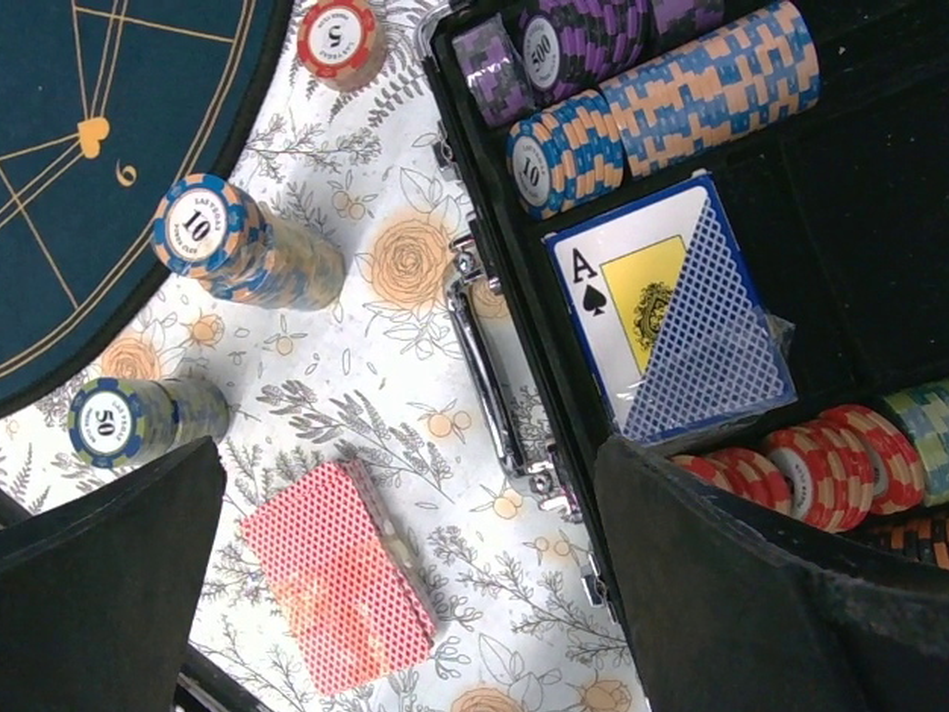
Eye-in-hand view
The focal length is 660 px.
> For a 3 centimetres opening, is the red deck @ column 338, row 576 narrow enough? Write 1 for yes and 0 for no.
0
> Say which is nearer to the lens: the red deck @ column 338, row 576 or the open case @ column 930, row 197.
the open case
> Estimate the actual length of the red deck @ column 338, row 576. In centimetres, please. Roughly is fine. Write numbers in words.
ten centimetres
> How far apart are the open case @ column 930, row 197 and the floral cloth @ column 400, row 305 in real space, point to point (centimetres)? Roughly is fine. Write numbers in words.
twenty-one centimetres
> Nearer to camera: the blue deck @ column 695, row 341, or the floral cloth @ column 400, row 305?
the blue deck
